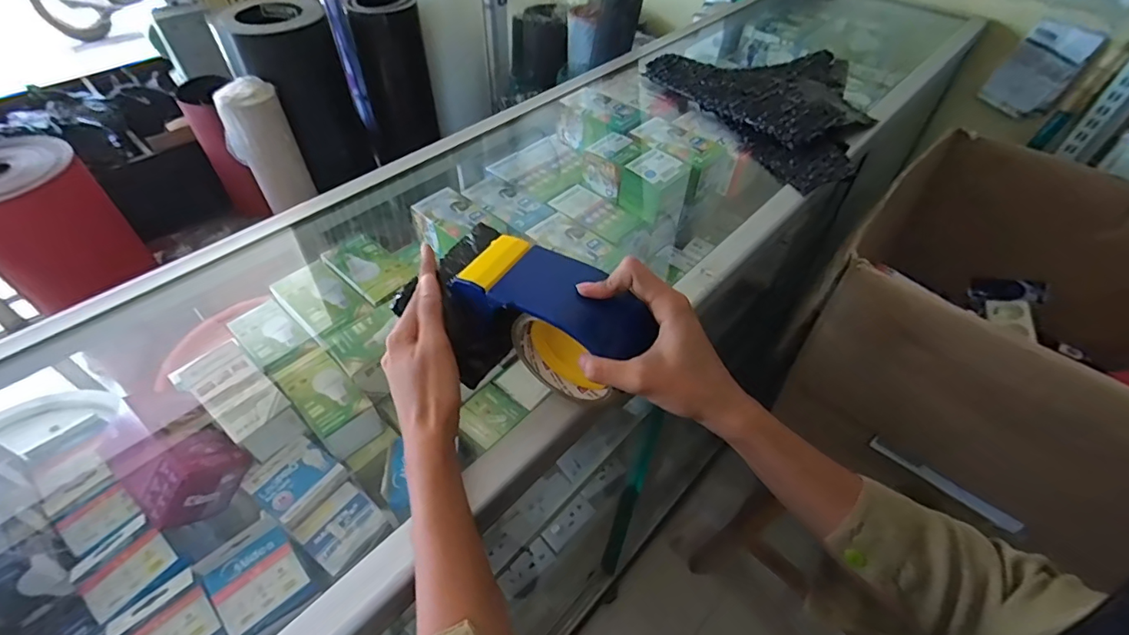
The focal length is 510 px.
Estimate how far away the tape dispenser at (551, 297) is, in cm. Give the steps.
Edges: (445, 320), (656, 321)
Actual span ≈ 15.5 cm
Span in the image = √((656 − 445)² + (321 − 320)²) = 211 px
Distance from the camera = focal length × actual span / span in the image = 510 × 15.5 / 211 = 37.5 cm
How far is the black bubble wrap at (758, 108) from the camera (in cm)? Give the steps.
Edges: (671, 53), (837, 182)
Actual span ≈ 29.0 cm
Span in the image = √((837 − 671)² + (182 − 53)²) = 210 px
Distance from the camera = focal length × actual span / span in the image = 510 × 29.0 / 210 = 70.4 cm
